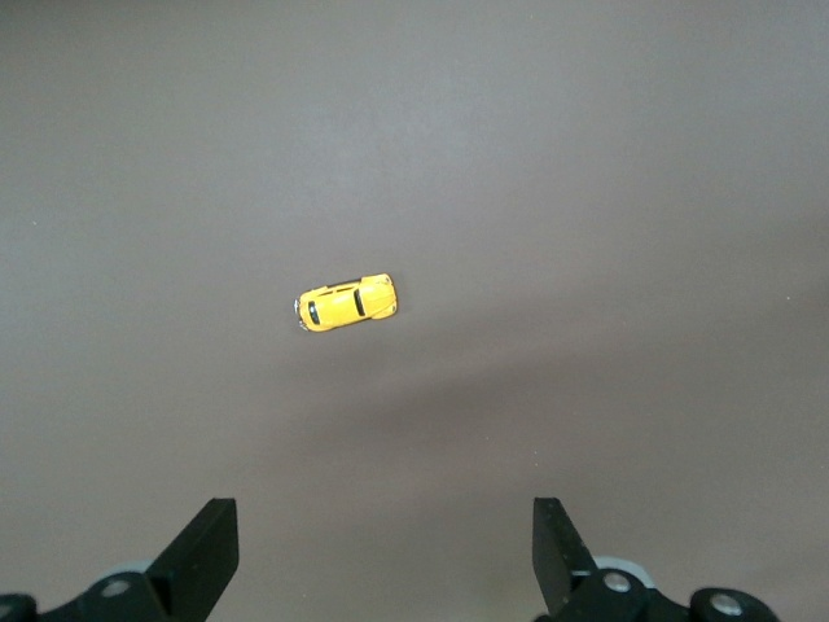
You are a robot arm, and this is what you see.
[request] How far is it, along the gripper's heading, from the fingertips to the yellow beetle car @ (x=343, y=303)? Roughly is fine.
[reply] 0.37 m.
[request] With depth held fixed, what translation aligns the gripper with the yellow beetle car @ (x=343, y=303)? Roughly is fine.
[reply] Left: 0.07 m, up: 0.04 m.
